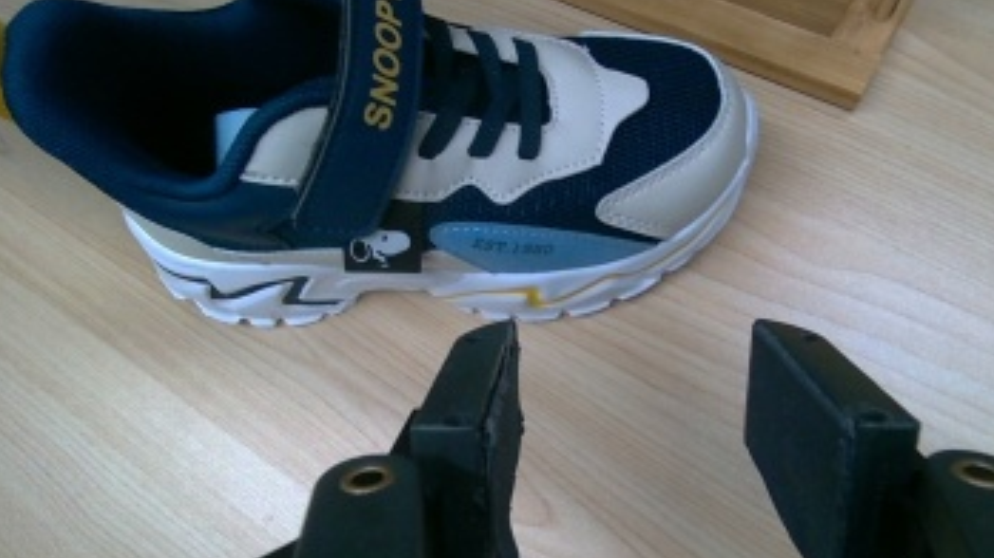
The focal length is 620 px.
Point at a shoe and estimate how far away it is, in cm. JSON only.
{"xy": [343, 146], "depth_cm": 15.4}
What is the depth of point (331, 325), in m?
0.234
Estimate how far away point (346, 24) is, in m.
0.153
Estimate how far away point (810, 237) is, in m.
0.222
